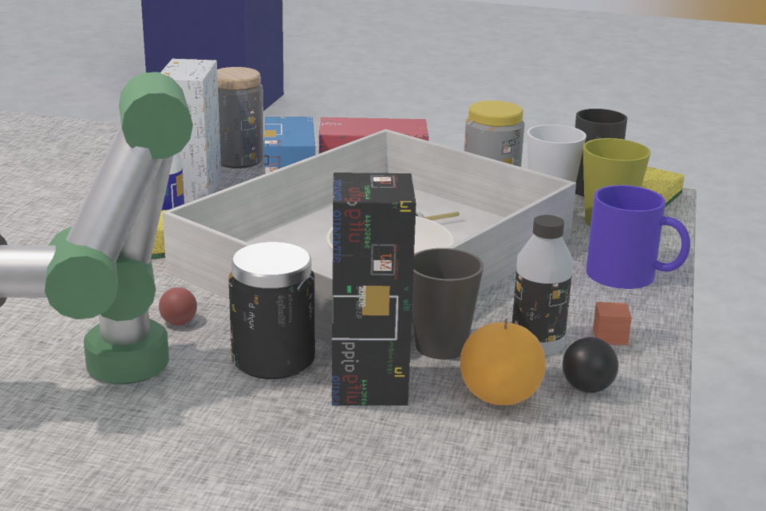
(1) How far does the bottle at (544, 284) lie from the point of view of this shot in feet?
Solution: 4 ft
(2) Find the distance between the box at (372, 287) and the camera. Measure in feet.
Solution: 3 ft
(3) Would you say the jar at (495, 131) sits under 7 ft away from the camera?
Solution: yes
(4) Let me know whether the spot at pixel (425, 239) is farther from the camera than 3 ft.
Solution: yes
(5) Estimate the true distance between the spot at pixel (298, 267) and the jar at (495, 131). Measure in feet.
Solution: 2 ft
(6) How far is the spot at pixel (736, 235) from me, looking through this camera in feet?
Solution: 10 ft
